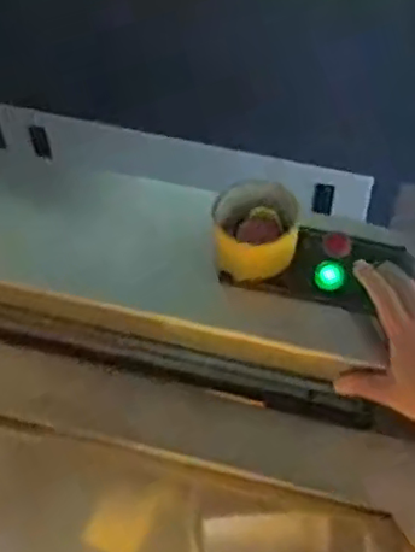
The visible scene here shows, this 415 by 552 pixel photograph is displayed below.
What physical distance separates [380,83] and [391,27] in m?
0.129

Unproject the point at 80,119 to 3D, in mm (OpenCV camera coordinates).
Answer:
(-244, -301, 1472)

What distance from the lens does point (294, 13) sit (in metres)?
1.325

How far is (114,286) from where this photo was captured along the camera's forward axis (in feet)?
5.335

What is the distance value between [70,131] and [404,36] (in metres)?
0.660

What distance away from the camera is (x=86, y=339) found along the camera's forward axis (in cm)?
81.7

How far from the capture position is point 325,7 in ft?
4.190

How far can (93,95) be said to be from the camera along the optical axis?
4.812 feet

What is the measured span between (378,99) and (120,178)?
20.27 inches

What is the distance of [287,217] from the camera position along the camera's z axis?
2.454ft

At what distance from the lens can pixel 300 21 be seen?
4.344ft

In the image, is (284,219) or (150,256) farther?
(150,256)

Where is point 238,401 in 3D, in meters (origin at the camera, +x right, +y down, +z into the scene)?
(0.033, 0.132, 0.817)

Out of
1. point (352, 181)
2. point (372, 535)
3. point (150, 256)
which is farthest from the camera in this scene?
point (150, 256)

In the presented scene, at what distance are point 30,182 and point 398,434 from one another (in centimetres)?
104.2

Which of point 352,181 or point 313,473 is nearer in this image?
point 313,473

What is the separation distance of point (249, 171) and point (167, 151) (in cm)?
16.5

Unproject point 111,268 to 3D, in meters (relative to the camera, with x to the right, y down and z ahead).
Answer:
(-0.198, -0.018, 1.608)

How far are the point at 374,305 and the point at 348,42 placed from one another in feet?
2.486

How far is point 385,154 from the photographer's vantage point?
1444 mm

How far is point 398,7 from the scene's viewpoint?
46.19 inches

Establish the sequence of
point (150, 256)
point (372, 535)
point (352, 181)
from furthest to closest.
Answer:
point (150, 256), point (352, 181), point (372, 535)

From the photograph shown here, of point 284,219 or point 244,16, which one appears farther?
point 244,16
